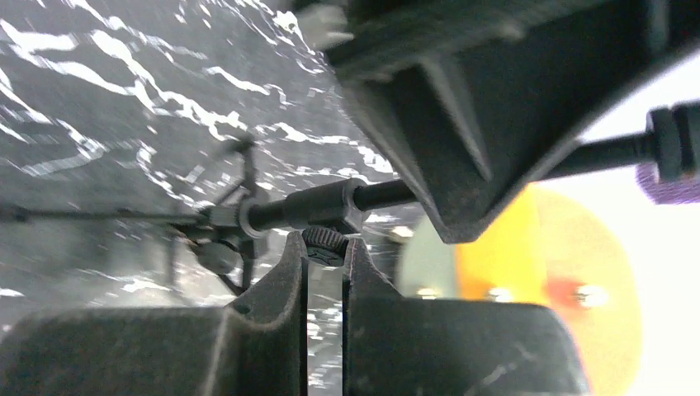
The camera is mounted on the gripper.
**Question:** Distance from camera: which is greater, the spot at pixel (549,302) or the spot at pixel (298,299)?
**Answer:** spot at pixel (549,302)

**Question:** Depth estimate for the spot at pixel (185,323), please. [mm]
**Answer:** 38

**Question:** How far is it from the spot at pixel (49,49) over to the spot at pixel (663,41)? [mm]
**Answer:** 279

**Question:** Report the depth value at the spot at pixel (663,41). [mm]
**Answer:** 63

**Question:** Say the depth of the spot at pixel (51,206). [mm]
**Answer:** 195

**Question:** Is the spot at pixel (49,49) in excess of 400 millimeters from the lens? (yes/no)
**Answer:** no

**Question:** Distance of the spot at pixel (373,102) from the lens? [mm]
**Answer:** 93

